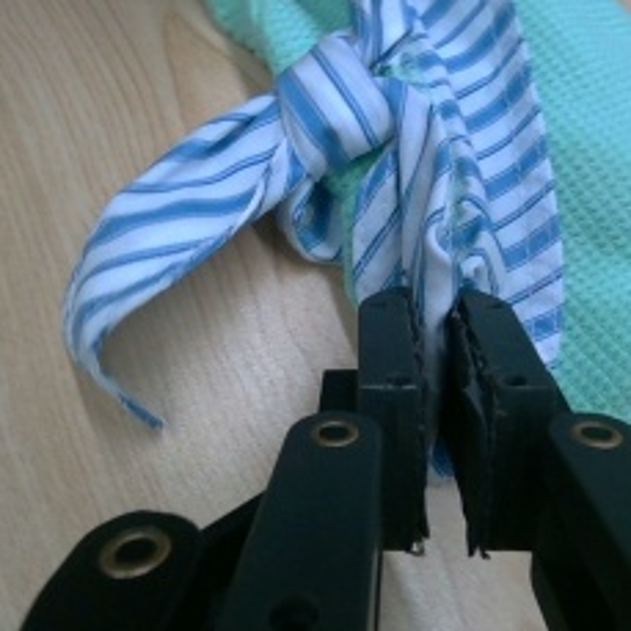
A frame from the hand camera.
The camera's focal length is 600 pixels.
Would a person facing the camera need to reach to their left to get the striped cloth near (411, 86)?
Yes

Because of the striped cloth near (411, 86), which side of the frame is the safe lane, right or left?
Left

